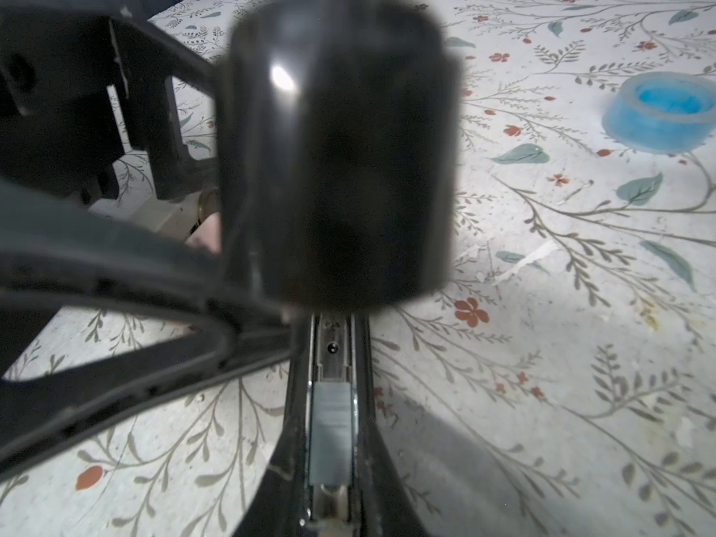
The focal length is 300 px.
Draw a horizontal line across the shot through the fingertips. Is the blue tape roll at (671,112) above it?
Yes.
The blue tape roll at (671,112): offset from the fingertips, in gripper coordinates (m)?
0.19 m right, then 0.08 m up, then 0.12 m forward.
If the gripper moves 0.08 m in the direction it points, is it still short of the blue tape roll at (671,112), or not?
Yes.
